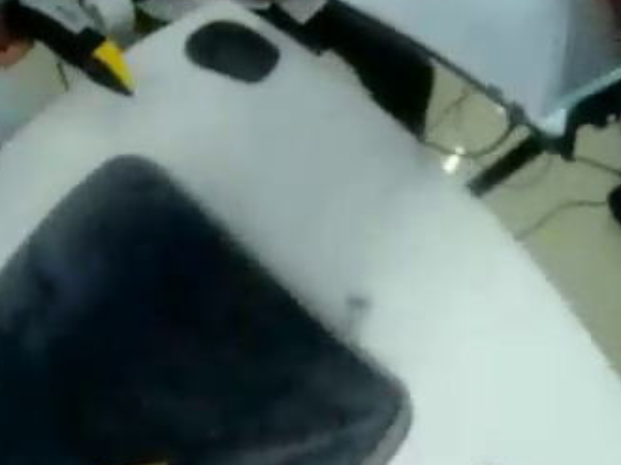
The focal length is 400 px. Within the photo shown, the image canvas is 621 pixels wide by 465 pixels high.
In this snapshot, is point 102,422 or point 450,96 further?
point 450,96

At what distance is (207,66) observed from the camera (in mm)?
376

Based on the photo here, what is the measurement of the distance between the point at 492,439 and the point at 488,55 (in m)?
0.36

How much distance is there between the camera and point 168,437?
0.26 metres

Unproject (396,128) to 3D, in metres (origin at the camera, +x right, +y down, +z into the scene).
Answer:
(0.090, -0.112, 0.409)

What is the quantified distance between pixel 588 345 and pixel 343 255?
0.34m

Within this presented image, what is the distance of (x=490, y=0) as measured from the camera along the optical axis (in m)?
0.34

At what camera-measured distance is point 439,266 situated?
36.5 cm

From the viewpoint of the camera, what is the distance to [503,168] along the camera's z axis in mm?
580

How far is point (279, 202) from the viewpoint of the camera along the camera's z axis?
0.34 m

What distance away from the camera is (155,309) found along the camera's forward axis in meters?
0.29

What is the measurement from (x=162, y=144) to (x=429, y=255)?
0.874ft

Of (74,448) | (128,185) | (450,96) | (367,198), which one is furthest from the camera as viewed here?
(450,96)

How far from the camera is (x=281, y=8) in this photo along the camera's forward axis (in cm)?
67.4

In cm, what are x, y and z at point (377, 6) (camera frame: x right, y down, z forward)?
(5.4, -19.3, 29.5)

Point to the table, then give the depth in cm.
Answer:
(478, 332), 35.3 cm

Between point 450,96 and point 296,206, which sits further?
point 450,96

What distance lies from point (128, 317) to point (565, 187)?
6.718ft
